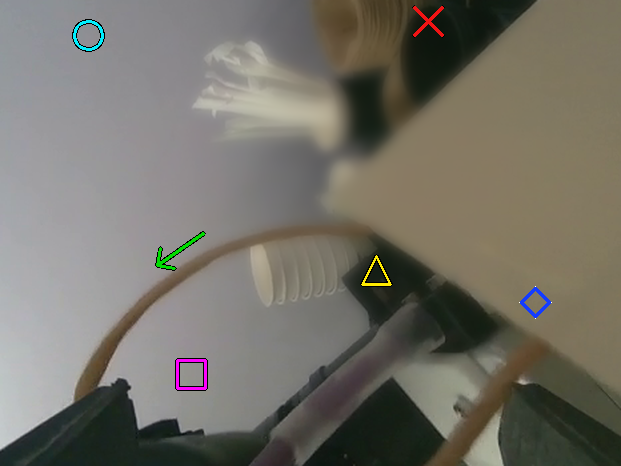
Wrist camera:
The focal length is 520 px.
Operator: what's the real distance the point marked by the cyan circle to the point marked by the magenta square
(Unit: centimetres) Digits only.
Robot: 52.1
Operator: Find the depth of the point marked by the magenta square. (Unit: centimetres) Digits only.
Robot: 81.0
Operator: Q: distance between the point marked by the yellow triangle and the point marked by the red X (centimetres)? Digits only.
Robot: 31.0
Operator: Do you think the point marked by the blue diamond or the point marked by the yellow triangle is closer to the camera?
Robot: point marked by the blue diamond
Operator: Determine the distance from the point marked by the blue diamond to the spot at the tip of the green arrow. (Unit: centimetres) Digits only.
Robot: 70.4
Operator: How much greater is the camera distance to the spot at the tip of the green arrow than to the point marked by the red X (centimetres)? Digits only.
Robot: 35.0
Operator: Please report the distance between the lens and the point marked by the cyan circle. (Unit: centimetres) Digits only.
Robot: 71.8
